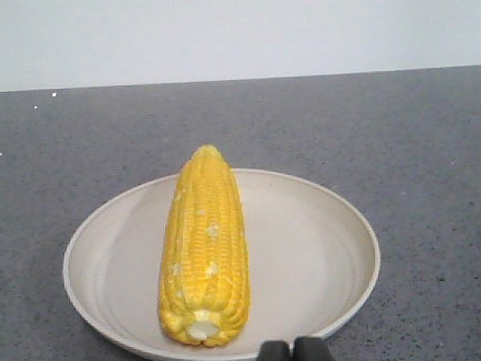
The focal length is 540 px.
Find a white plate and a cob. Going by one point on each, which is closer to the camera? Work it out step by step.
White plate: pixel (313, 245), depth ≈ 37.6 cm
Cob: pixel (203, 281), depth ≈ 28.6 cm
Compare the depths: 28.6 < 37.6
Answer: cob
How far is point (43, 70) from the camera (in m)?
0.599
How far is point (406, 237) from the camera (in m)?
0.398
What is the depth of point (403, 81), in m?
0.664
